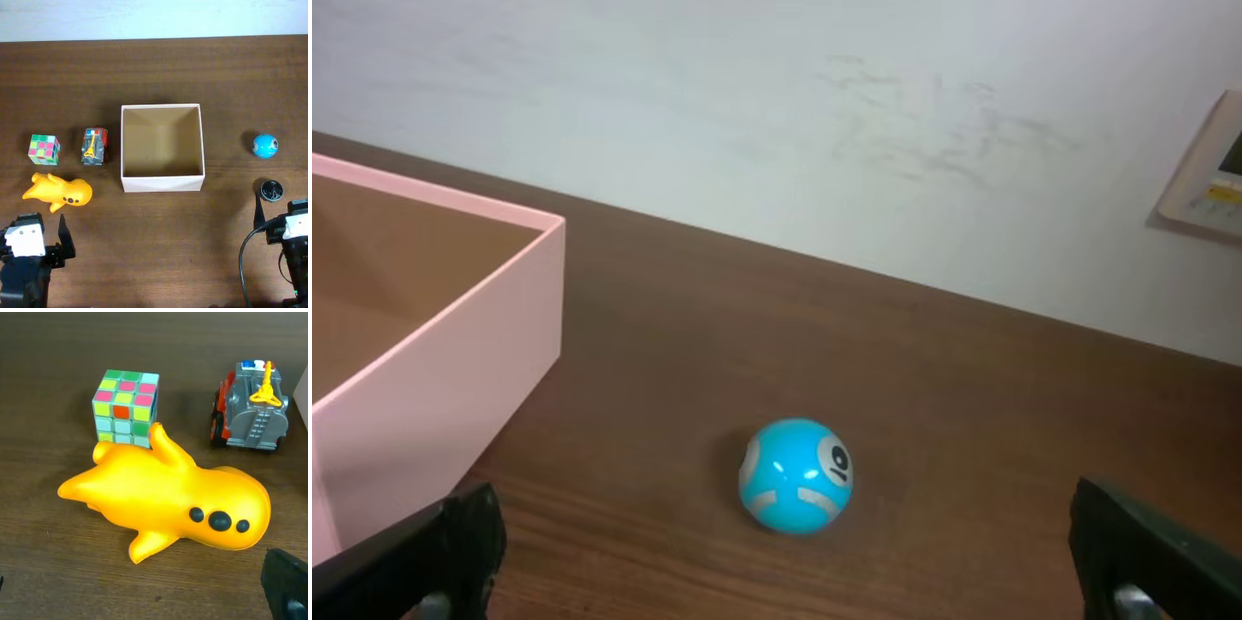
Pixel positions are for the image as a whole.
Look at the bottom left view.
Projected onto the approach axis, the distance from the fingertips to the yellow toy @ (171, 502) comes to 8.7 cm.
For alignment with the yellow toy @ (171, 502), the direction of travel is right.
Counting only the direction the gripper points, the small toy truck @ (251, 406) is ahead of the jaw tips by 15.5 cm.
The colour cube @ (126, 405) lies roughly 18.0 cm from the fingertips.
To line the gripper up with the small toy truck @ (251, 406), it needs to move 9.7 cm right.
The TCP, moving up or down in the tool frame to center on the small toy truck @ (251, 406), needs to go 1.7 cm up.
